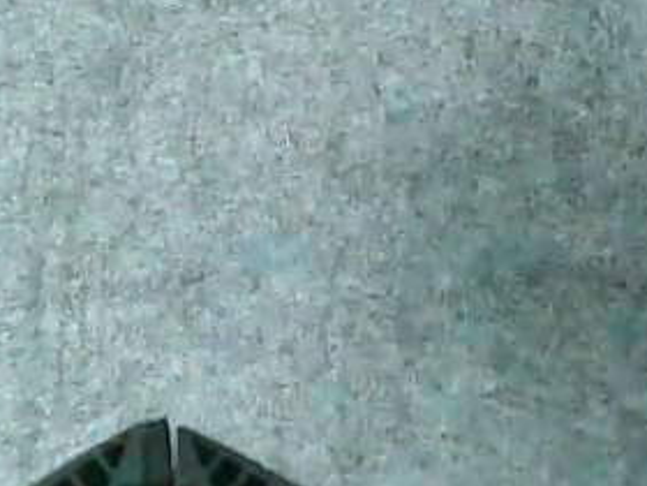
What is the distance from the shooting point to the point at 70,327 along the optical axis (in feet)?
0.92

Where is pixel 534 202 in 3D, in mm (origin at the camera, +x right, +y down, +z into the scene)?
(57, -11, 288)

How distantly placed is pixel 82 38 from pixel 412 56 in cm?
9.3

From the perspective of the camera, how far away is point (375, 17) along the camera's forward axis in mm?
296

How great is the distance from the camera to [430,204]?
0.29m

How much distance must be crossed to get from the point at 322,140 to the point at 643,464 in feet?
0.39

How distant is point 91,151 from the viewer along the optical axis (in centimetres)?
28.9

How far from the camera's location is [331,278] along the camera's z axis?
0.28 m

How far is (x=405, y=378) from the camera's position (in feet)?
0.92

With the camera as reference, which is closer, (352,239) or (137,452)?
(137,452)

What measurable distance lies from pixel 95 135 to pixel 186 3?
0.05 metres

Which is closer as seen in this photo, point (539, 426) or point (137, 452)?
point (137, 452)

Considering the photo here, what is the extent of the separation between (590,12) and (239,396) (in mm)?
143

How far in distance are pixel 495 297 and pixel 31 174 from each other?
133 millimetres

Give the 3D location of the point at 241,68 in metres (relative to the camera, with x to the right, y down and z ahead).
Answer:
(-0.023, -0.049, 0.294)

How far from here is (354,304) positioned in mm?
283

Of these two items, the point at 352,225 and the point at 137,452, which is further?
the point at 352,225

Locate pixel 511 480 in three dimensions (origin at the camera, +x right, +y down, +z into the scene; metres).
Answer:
(0.049, 0.062, 0.277)

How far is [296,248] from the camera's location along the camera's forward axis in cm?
28.6

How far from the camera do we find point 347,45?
295mm

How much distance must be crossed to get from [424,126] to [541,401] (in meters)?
0.08
